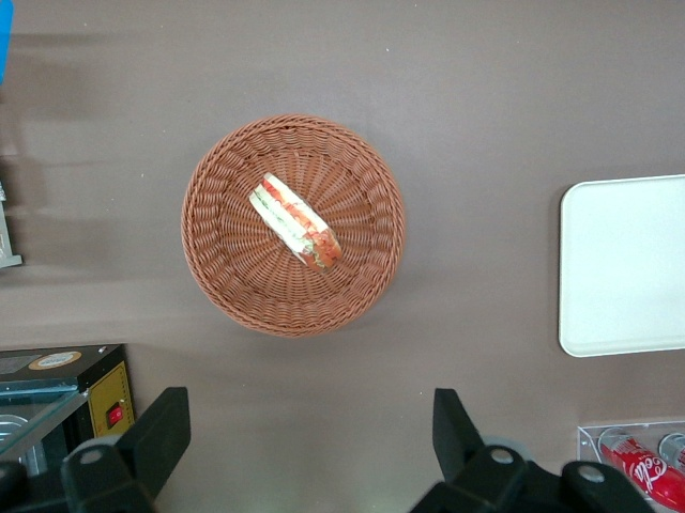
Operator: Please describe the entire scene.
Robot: A round brown woven basket holding a wrapped sandwich rests on a plain grey surface, with a white rectangular tray with rounded corners at the right. A black and yellow device with a red switch is at the lower left, and cans, including a red one, lie in a clear container at the lower right. Two black gripper fingers extend into view from the bottom edge.
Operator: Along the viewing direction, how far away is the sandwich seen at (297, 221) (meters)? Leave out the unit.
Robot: 0.498
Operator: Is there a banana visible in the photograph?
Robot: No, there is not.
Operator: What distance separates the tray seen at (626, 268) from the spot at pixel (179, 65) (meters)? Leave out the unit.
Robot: 0.707
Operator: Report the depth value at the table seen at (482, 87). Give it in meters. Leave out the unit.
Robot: 0.572
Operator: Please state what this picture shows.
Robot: The picture shows an overhead view of a grey surface with a wrapped sandwich in a round woven basket, surrounded by a white tray, some cans and a black and yellow appliance.
